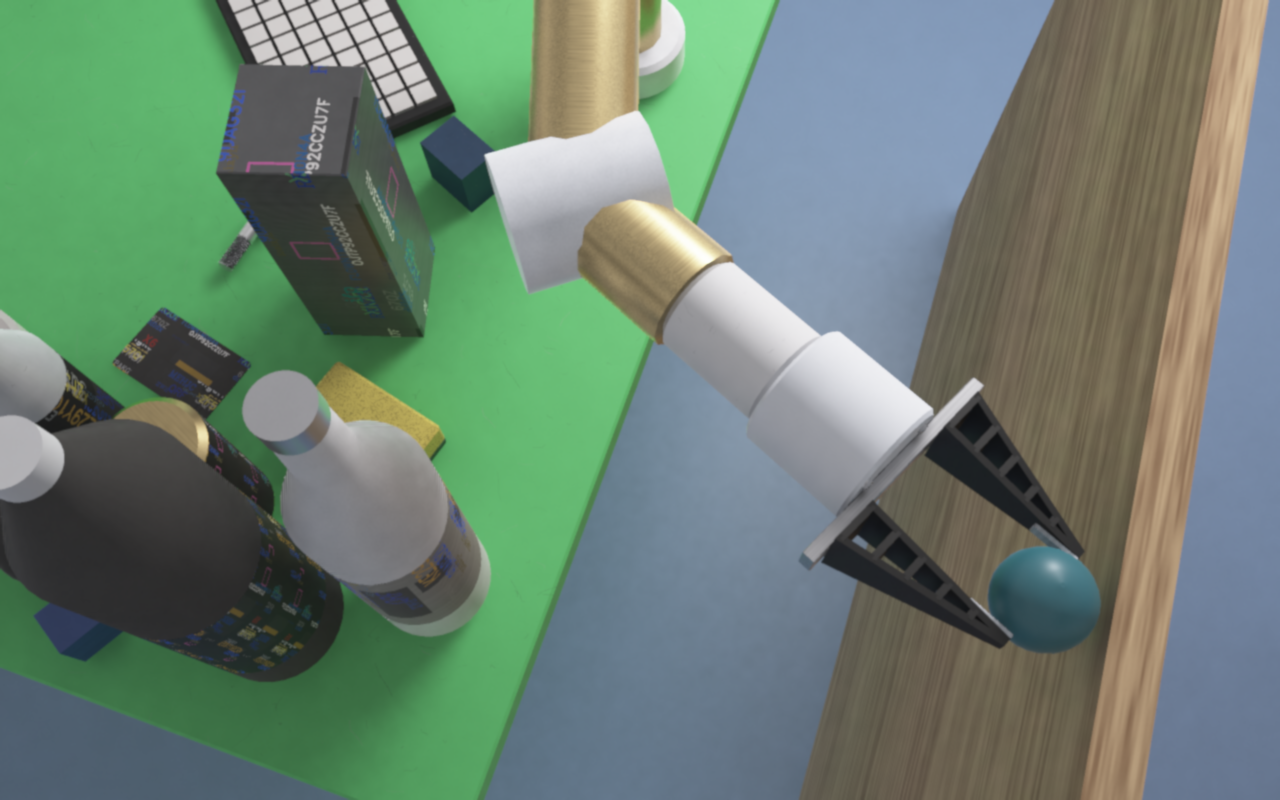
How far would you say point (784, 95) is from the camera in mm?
1615

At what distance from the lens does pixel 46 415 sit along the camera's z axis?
2.097 ft

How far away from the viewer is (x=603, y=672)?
4.272 feet

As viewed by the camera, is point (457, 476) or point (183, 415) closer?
point (183, 415)

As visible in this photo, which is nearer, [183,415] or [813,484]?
[813,484]

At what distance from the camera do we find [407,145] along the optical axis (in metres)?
0.83

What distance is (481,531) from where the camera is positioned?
0.71 metres

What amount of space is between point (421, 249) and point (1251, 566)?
1121 mm

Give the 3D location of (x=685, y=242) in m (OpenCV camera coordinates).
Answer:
(0.019, -0.065, 0.444)

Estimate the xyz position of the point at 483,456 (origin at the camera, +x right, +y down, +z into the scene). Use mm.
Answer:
(-106, 38, 735)

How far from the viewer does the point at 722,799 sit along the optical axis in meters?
1.25

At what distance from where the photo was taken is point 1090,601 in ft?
1.28

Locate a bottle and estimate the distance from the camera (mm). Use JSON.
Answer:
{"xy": [370, 508], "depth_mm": 495}

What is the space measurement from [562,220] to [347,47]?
489 mm

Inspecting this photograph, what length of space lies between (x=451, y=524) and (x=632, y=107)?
9.38 inches

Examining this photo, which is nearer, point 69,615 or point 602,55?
point 602,55

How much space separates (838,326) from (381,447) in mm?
1050

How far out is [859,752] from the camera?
35.43 inches
